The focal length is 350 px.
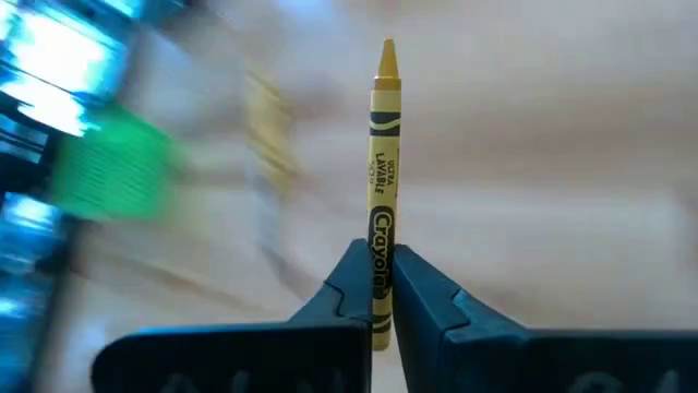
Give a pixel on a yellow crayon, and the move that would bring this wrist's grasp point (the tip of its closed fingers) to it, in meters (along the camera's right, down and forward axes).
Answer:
[381,187], offset (-0.004, -0.021, -0.016)

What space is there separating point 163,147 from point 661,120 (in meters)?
0.421

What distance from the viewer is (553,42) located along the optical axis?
0.180 metres

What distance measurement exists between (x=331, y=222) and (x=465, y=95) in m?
0.117

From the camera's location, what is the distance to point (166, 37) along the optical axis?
0.523 metres

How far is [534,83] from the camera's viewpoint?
0.181 metres

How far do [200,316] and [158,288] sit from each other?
0.088 meters

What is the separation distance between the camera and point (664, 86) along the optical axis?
0.148 metres

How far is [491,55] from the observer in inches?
7.87

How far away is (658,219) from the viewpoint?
140 mm

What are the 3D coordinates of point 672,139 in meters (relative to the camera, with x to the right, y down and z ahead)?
(0.129, -0.023, 0.143)

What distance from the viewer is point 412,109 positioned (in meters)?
0.224

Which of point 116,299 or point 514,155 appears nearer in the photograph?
point 514,155

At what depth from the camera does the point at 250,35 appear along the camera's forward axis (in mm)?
373

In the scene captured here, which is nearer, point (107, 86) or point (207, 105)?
point (207, 105)

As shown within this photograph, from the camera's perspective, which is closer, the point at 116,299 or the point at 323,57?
the point at 323,57

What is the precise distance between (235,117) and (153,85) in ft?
0.826

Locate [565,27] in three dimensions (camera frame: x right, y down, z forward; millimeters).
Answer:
(107, -86, 178)
